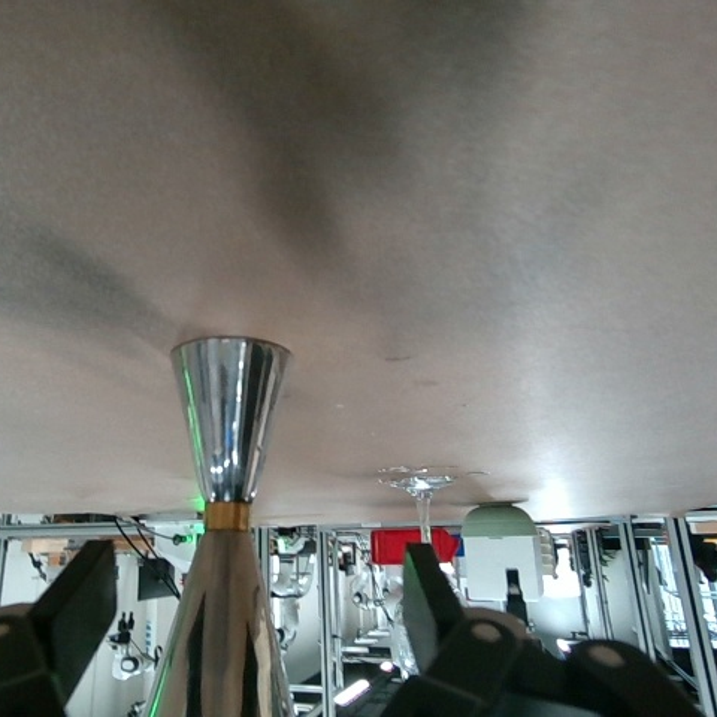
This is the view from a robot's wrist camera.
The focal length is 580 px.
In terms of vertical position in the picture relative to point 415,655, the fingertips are further up.
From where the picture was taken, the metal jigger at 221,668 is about 14.9 cm away.
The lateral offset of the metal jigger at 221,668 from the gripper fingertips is 0.9 cm to the left.
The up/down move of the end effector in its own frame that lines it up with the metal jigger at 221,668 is 1.5 cm down.
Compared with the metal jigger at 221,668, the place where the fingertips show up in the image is higher.
